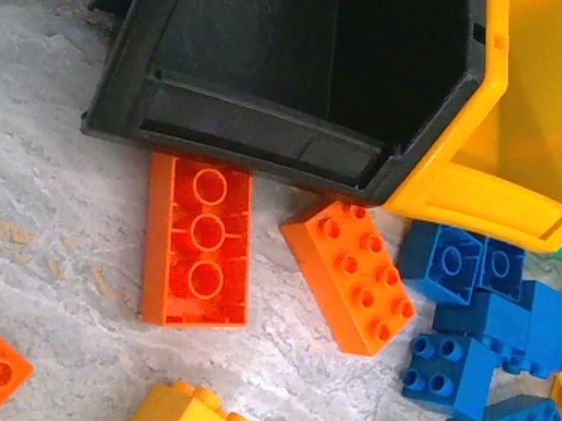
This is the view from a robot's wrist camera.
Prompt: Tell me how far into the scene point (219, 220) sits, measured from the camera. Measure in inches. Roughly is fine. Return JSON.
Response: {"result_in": 8}

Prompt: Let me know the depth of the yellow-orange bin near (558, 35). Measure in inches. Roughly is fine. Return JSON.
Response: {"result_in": 12}

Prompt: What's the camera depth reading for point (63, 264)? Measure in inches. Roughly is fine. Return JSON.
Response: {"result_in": 8}

